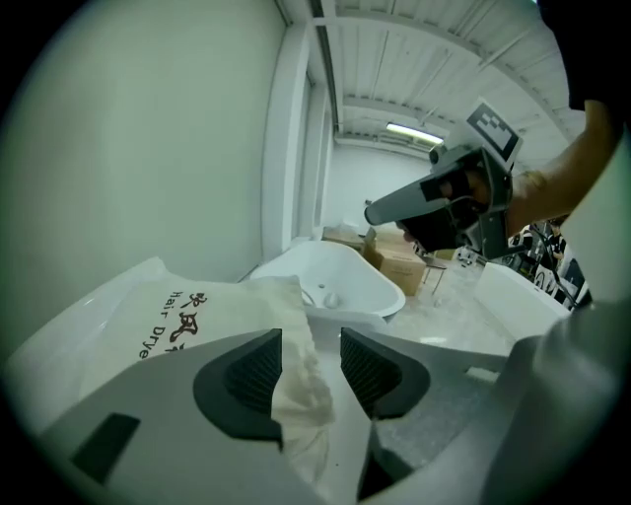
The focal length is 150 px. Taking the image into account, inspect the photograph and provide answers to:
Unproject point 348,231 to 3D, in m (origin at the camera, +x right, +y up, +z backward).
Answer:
(0.502, 0.355, -2.178)

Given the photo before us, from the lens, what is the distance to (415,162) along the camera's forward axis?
3.340 metres

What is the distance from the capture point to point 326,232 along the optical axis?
1.991 meters

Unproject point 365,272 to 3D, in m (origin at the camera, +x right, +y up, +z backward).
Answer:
(0.385, -0.136, -1.101)

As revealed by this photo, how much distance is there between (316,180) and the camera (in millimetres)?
1892

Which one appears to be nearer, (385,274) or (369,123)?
(385,274)

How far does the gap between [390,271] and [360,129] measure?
12.475 feet

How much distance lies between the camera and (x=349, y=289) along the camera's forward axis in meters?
1.293

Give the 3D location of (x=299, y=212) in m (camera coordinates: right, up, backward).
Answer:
(-0.219, 0.595, -2.029)

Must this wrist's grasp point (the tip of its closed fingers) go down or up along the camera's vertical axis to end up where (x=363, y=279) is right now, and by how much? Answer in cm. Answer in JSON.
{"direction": "down", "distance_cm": 13.7}

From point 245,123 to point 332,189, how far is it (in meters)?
3.588

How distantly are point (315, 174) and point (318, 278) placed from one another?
4.471 ft

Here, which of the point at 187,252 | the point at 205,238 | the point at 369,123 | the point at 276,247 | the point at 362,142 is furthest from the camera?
the point at 362,142

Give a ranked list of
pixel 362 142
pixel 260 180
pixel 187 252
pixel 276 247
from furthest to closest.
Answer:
1. pixel 362 142
2. pixel 276 247
3. pixel 260 180
4. pixel 187 252

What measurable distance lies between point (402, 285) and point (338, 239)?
974 mm

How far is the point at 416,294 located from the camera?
1.767 metres

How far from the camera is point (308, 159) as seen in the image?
5.818 feet

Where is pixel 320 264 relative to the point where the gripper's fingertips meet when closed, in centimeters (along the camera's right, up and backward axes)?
(5.9, -5.7, -154.3)

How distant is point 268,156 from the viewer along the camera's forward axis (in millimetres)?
899

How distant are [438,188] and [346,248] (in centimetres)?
144.2

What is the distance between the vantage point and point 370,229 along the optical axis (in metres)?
2.111

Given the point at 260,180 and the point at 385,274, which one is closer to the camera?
the point at 260,180

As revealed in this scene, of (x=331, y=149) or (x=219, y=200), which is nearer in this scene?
(x=219, y=200)

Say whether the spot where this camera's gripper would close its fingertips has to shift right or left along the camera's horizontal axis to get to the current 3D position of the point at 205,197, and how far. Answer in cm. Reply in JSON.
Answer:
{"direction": "left", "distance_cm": 47.1}

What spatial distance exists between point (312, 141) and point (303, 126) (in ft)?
0.744

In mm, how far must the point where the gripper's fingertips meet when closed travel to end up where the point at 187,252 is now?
630

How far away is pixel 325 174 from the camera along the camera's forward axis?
2.652 meters
